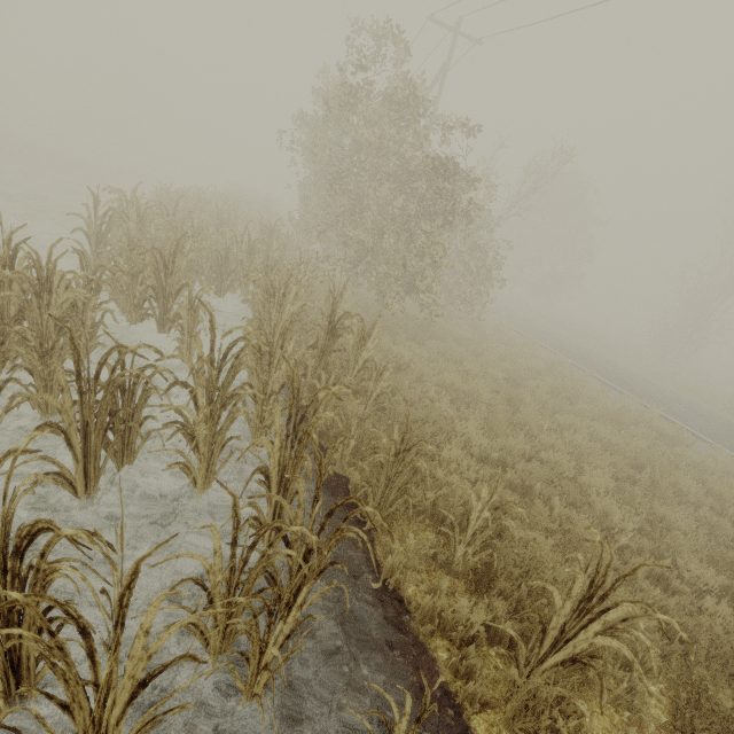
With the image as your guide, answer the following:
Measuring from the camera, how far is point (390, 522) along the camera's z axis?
4.09 meters

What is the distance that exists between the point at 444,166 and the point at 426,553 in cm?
903

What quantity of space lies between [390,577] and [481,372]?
7904 mm

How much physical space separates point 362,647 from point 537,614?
55.3 inches

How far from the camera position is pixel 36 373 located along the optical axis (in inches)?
147

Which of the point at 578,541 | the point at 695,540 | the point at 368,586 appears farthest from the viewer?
the point at 695,540

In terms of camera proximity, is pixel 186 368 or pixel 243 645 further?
pixel 186 368

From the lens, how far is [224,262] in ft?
30.2

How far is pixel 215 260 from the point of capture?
29.7 feet

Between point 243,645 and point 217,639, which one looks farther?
point 243,645

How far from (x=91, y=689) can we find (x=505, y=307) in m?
29.9

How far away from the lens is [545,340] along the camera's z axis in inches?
787

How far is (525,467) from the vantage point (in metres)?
5.55

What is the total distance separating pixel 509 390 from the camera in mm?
8516

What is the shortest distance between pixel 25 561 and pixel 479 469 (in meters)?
5.06

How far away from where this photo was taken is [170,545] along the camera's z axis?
10.9 ft

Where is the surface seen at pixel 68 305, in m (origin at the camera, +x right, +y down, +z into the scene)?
(-3.62, -0.74, 4.44)

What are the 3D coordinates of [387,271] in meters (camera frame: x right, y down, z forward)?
(0.59, -2.83, 10.84)

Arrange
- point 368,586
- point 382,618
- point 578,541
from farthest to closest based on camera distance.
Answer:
1. point 578,541
2. point 368,586
3. point 382,618

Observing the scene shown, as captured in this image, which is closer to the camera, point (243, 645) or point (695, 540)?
point (243, 645)

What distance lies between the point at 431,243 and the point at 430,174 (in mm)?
1732
